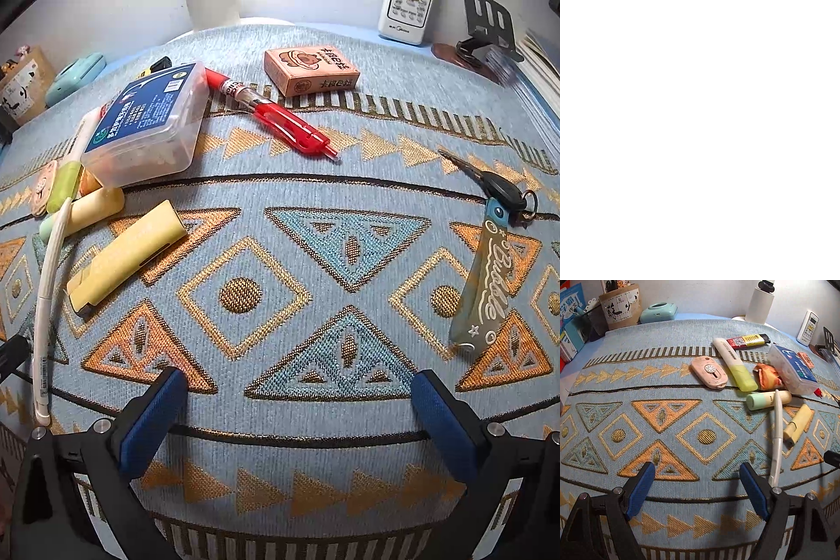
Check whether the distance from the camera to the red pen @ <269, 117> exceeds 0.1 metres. yes
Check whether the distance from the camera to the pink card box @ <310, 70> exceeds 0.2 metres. no
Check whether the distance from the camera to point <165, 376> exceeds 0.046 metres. yes
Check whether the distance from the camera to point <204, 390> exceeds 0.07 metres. yes
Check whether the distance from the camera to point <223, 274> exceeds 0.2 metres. no
